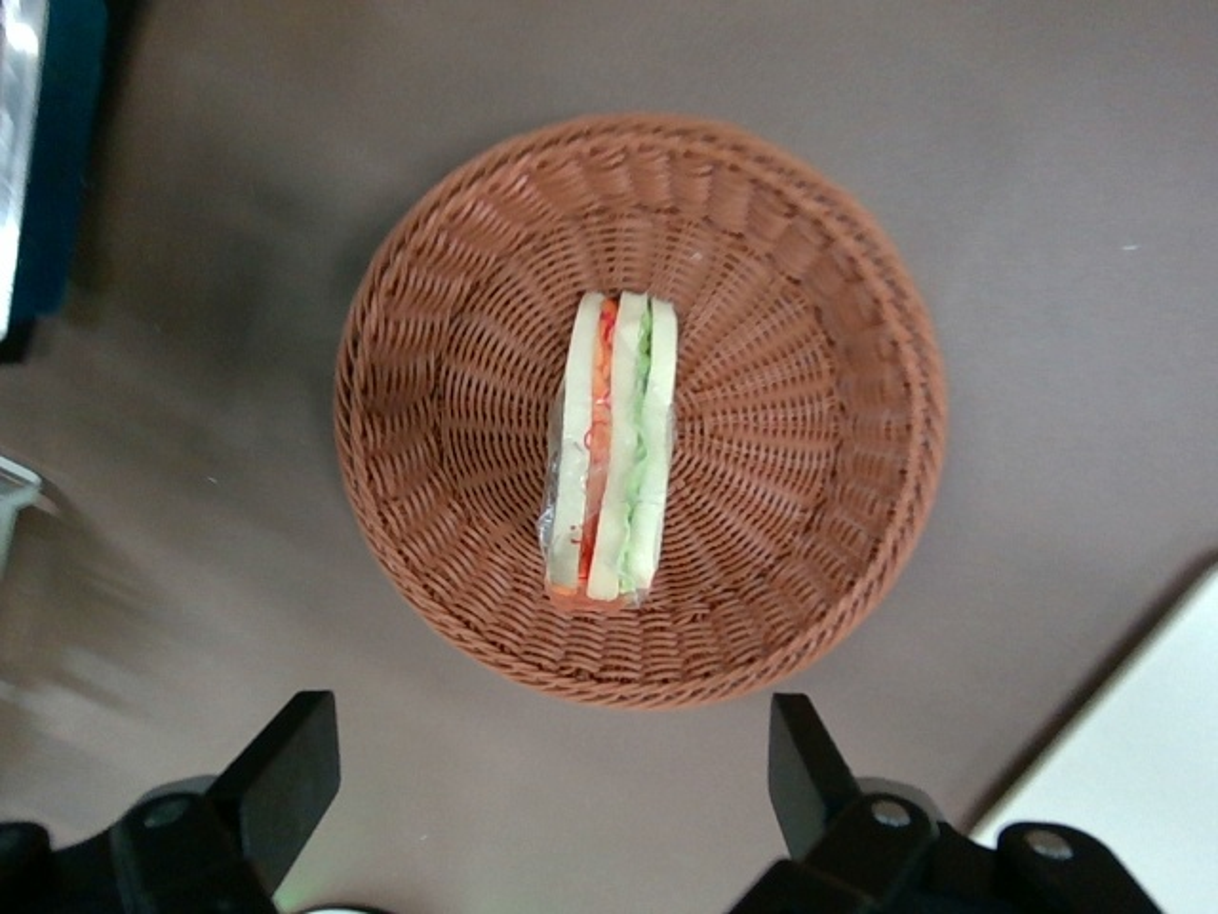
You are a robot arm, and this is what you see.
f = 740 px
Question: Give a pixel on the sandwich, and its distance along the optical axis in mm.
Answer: 609,446, 325 mm

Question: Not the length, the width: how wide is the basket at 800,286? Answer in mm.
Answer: 293 mm.

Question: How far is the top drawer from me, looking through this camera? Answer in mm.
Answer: Top drawer not visible.

